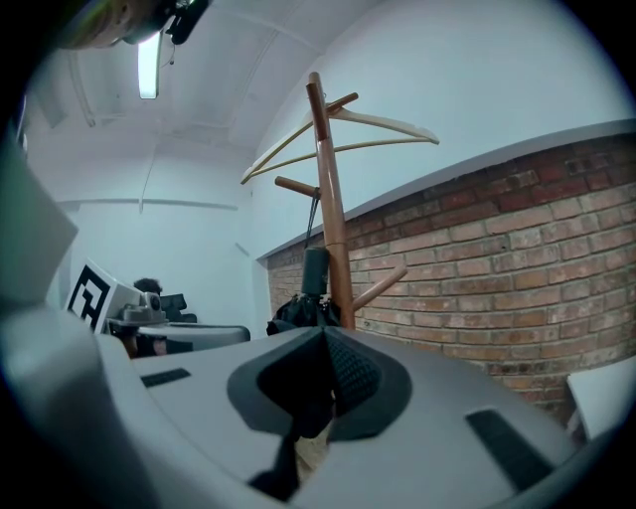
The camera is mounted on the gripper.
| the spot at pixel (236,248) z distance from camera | 169.3 centimetres |
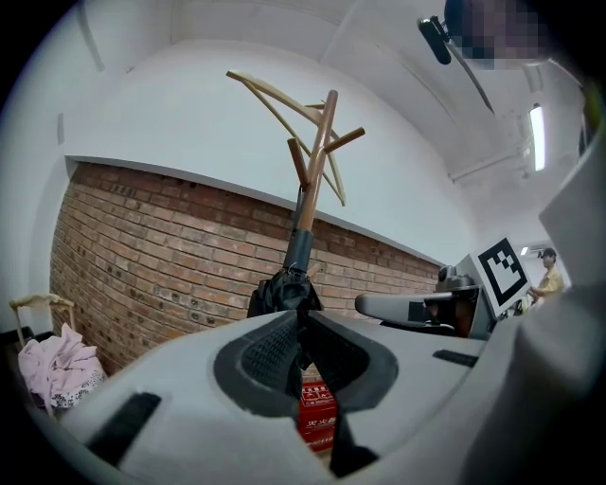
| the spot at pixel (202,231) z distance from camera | 55.9 centimetres |
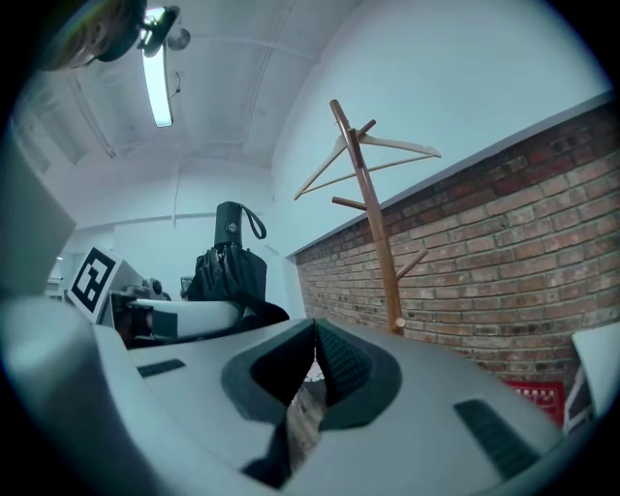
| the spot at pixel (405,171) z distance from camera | 49.9 centimetres |
